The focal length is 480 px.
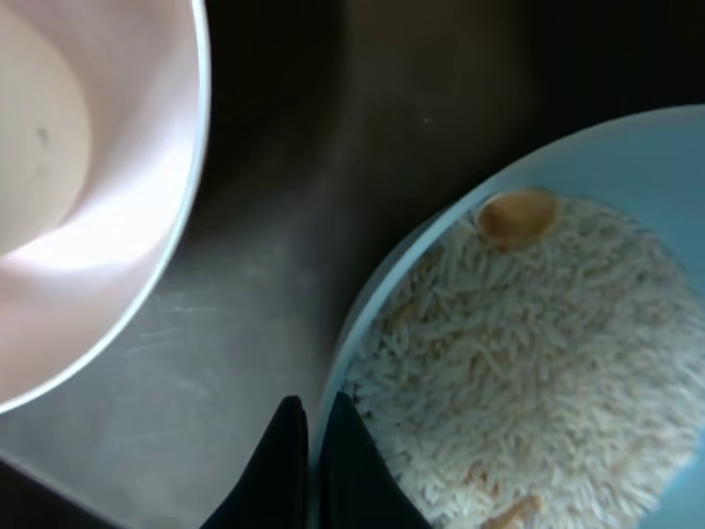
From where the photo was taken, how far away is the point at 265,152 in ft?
0.387

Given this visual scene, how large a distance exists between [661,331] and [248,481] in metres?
0.115

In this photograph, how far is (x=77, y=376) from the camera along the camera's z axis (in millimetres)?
126

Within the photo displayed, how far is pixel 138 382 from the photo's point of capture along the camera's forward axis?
0.417ft

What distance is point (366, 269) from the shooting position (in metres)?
0.125

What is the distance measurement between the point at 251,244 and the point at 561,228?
77 millimetres

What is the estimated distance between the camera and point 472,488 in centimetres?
13.0

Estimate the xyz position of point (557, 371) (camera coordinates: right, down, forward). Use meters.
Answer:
(0.053, 0.028, 0.130)

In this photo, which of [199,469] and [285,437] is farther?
[199,469]

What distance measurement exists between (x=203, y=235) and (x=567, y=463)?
115mm

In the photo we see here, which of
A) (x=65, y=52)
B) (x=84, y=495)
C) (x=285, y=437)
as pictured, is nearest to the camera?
(x=285, y=437)

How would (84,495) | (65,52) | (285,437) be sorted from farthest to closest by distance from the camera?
(84,495) > (65,52) > (285,437)

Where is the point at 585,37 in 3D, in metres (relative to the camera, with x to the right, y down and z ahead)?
(0.055, -0.054, 0.118)

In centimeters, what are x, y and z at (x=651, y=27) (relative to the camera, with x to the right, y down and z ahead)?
(7.0, -5.6, 11.8)

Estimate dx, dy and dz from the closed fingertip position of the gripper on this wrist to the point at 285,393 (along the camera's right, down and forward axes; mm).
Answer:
(-9, 1, 35)

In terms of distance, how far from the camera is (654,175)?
11.5cm

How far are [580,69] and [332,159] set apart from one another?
63mm

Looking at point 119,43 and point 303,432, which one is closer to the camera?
point 303,432

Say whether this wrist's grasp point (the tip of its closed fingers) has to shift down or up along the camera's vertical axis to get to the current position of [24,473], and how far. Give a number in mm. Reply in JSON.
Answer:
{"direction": "down", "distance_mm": 27}

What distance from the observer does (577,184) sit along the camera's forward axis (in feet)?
0.387

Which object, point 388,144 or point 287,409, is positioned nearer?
point 287,409

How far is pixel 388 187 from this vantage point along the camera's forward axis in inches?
4.78

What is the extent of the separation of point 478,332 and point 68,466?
121mm

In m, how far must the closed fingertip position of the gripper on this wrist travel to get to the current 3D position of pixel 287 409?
0.011

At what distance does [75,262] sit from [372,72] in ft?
0.294

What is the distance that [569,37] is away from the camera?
0.118 m

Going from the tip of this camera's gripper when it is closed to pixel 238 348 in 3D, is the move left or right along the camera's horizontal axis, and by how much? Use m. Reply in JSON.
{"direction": "left", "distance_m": 0.021}
